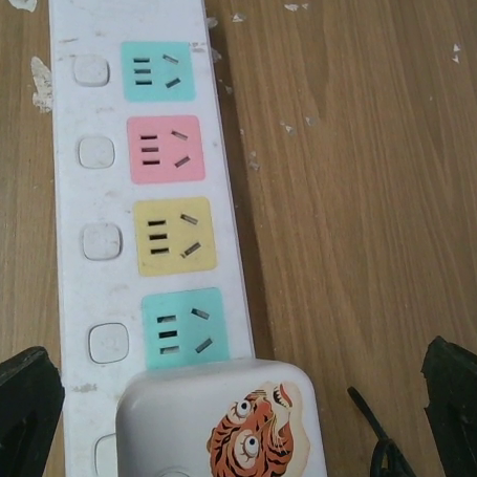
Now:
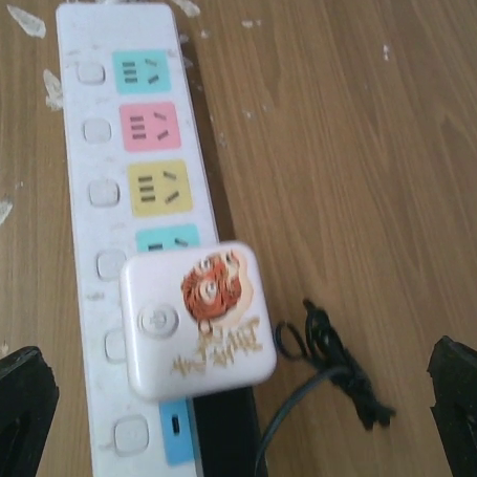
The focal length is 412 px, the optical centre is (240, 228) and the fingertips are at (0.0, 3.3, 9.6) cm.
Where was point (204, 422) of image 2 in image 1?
out of view
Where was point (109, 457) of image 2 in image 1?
out of view
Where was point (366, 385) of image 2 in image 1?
out of view
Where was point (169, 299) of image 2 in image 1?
[191, 463]
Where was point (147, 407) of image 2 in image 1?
out of view
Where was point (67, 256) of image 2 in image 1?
[52, 312]
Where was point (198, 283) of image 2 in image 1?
[232, 438]
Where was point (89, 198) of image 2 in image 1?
[82, 249]
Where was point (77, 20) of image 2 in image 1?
out of view
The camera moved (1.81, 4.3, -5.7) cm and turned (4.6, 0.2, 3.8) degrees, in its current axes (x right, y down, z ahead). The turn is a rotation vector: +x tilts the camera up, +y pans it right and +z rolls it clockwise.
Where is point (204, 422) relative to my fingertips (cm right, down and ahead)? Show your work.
Match in image 1: out of view, so can't triangulate
Depth by eye ≈ 15.9 cm
Right of the camera = (x - centre x) * depth / focal length = (204 - 240) * 15.9 / 412 = -1.4 cm
Down from the camera = (y - centre y) * depth / focal length = (422 - 228) * 15.9 / 412 = 7.5 cm
Offset = (right, down, depth) - fingertips = (-1.4, 7.5, 15.9) - (0.0, 3.3, 9.6) = (-1.4, 4.2, 6.3) cm
Between the fingers? no
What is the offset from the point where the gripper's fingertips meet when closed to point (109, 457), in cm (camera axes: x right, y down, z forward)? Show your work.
Match in image 1: out of view, so can't triangulate
Depth by eye ≈ 18.4 cm
Right of the camera ≈ -5.9 cm
Down from the camera ≈ 10.4 cm
Offset = (right, down, depth) - fingertips = (-5.9, 10.4, 18.4) - (0.0, 3.3, 9.6) = (-5.9, 7.1, 8.8) cm
Between the fingers? no
